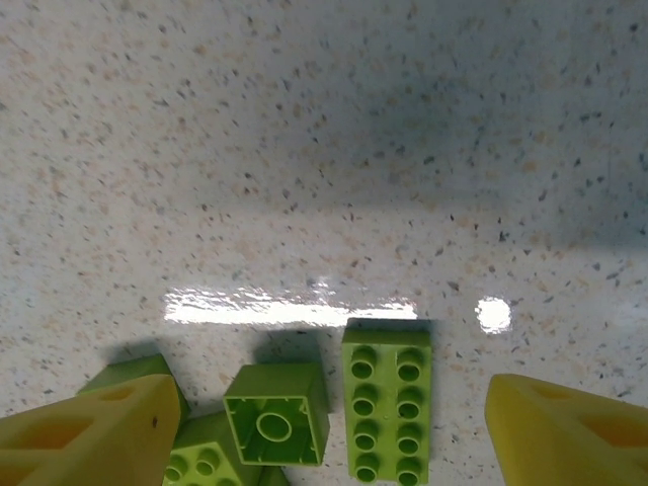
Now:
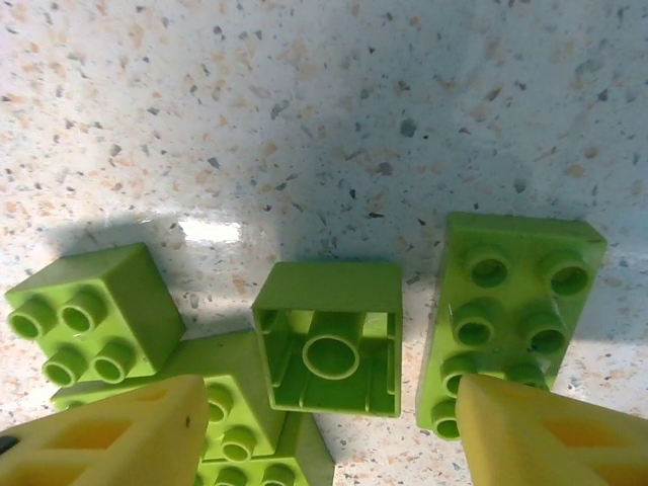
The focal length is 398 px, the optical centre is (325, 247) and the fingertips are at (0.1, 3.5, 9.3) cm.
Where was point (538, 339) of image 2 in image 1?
[402, 409]
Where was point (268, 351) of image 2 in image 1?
[236, 425]
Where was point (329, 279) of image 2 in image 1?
[272, 376]
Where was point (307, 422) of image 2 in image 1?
[276, 476]
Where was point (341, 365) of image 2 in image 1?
[281, 432]
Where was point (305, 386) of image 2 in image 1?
[263, 447]
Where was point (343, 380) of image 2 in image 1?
[284, 442]
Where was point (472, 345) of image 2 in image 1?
[364, 415]
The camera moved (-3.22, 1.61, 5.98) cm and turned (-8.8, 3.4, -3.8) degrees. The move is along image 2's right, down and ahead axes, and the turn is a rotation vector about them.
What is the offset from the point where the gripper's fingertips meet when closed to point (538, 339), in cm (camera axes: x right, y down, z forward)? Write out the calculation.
Match in image 1: (402, 409)
Lens distortion: small
With the camera's turn undone = (402, 409) rotated by (8.8, -3.4, 3.8) degrees = (366, 344)
Shift in x = 366 − 538 = -172 px
Pixels from centre = 366 − 325 = 41 px
Depth = (focal length × move right − pixels from centre × move ahead) / shift = (398 × (-3.22) − 41 × 5.98) / (-172) = (-1281.56 − 245.18) / (-172) = -1526.74 / (-172) = 8.9 cm
Right of the camera = (x − centre x) × depth / focal length = (538 − 325) × 8.9 / 398 = 4.8 cm
Down from the camera = (y − centre y) × depth / focal length = (339 − 247) × 8.9 / 398 = 2.1 cm
From the fingertips = (right, down, depth) − fingertips = (4.8, 2.1, 8.9) − (0.1, 3.5, 9.3) = (4.7, -1.4, -0.4) cm
Between the fingers? maybe
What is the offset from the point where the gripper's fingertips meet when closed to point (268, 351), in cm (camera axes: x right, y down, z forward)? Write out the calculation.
Match in image 1: (236, 425)
Lens distortion: small
With the camera's turn undone = (236, 425) rotated by (8.8, -3.4, 3.8) degrees = (207, 351)
Shift in x = 207 − 268 = -61 px
Pixels from centre = 207 − 325 = -118 px
Depth = (focal length × move right − pixels from centre × move ahead) / shift = (398 × (-3.22) − (-118) × 5.98) / (-61) = (-1281.56 − (-705.64)) / (-61) = -575.92 / (-61) = 9.4 cm
Right of the camera = (x − centre x) × depth / focal length = (268 − 325) × 9.4 / 398 = -1.3 cm
Down from the camera = (y − centre y) × depth / focal length = (351 − 247) × 9.4 / 398 = 2.5 cm
From the fingertips = (right, down, depth) − fingertips = (-1.3, 2.5, 9.4) − (0.1, 3.5, 9.3) = (-1.4, -1.0, 0.1) cm
Between the fingers? maybe
